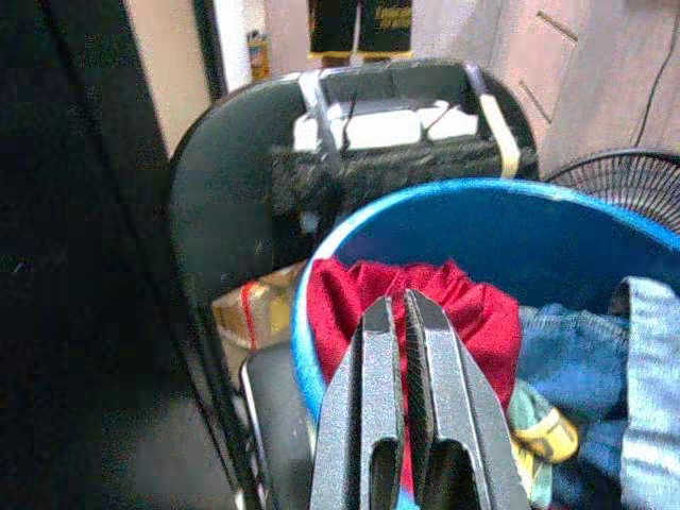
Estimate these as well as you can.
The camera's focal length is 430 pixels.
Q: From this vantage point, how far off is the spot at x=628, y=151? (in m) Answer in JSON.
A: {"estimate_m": 0.592}
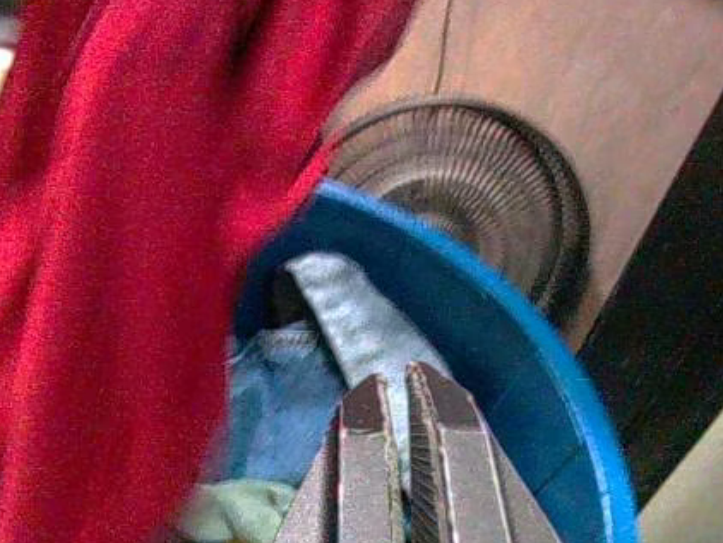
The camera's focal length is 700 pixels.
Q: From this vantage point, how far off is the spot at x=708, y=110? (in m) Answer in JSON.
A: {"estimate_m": 0.633}
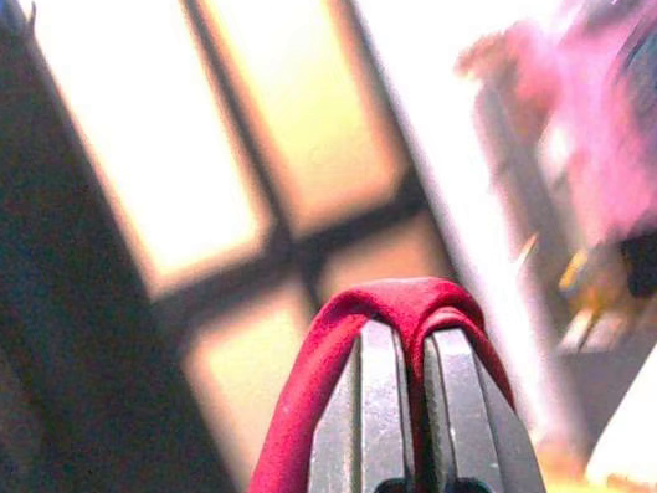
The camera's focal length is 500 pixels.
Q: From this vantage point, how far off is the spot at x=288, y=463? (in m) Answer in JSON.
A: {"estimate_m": 0.088}
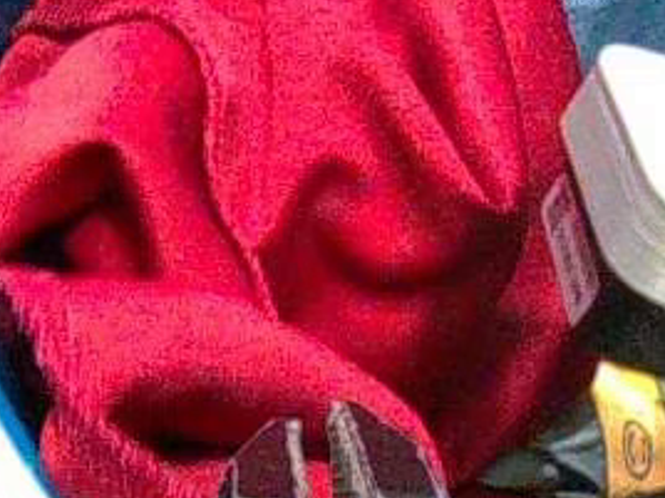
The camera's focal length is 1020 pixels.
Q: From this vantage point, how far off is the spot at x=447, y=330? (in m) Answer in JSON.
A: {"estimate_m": 0.202}
